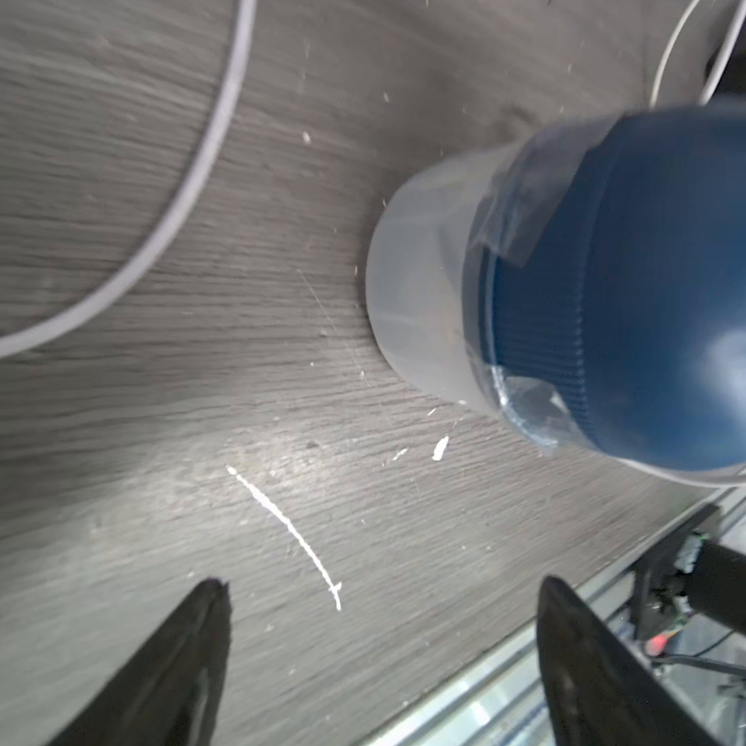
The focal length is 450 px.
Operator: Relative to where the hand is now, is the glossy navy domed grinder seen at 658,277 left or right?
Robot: Right.
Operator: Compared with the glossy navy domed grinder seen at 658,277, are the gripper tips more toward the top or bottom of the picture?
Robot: Bottom.
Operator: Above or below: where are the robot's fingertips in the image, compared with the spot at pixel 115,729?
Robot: Above.
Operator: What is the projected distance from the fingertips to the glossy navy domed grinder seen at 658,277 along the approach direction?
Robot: 2.4 cm.
